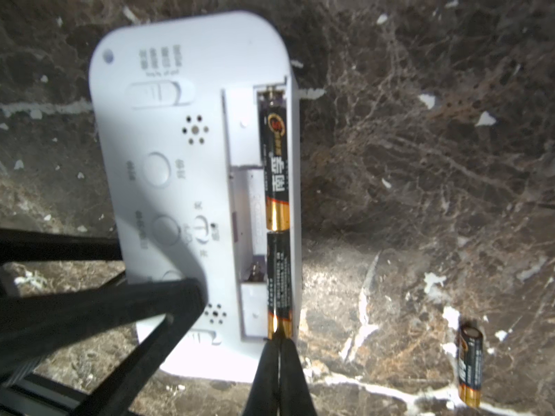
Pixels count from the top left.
From the camera's viewpoint, the farther of the point at (181, 186) and the point at (308, 31) is the point at (308, 31).
From the camera's viewpoint, the farther of the point at (288, 39) and the point at (209, 46) is the point at (288, 39).
From the camera's viewpoint, the farther of the point at (488, 353) and the point at (349, 17) is the point at (488, 353).
The photo places the point at (88, 400) at a depth of 7 cm.
